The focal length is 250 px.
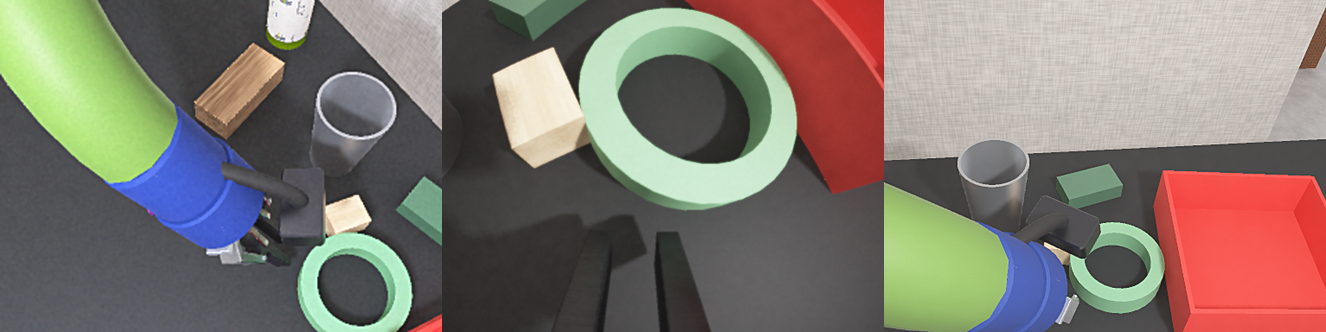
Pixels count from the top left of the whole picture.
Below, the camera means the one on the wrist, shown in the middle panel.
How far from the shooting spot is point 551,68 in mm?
93

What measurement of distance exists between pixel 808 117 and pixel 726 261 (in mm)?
93

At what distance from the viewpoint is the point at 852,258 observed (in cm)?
12.8

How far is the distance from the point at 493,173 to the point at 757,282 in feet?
0.477

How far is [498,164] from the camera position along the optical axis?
10.7 cm

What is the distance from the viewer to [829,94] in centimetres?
10.9

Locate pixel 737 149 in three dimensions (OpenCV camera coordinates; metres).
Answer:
(0.040, -0.009, 0.131)

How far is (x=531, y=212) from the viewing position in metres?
0.104

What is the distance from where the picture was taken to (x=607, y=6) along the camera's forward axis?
5.76 inches

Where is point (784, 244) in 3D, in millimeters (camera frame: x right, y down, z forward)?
(67, 41, 122)

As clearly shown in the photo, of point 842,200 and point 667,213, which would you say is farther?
point 842,200

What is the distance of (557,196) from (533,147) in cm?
2.8

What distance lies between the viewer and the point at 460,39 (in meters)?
0.122

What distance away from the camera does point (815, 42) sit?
0.100 m

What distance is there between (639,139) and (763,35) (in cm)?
9.9
